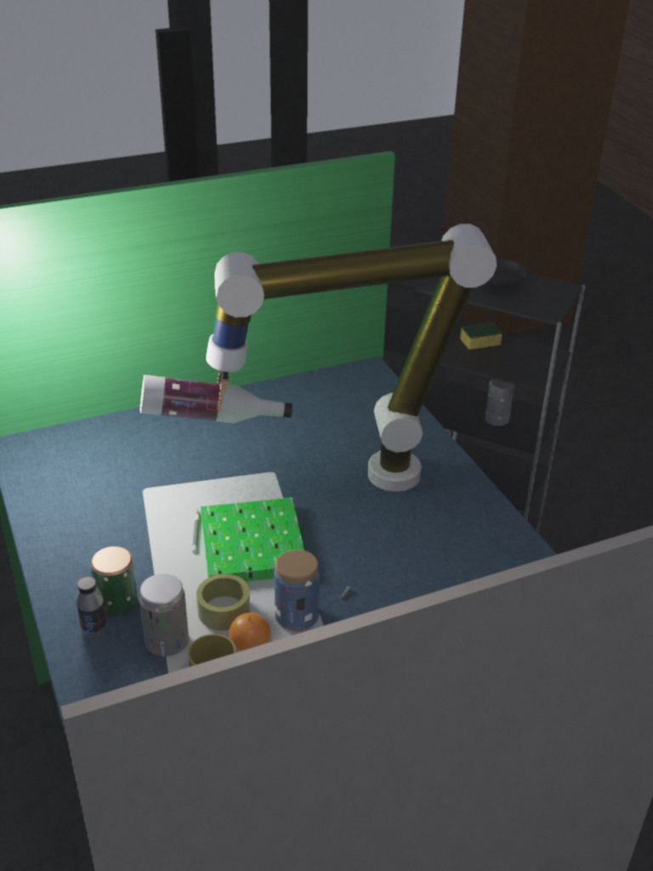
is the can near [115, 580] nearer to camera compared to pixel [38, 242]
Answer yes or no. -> Yes
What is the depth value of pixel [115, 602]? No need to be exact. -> About 1.8m
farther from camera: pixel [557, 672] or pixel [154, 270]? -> Pixel [154, 270]
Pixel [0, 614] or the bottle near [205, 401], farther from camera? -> Pixel [0, 614]
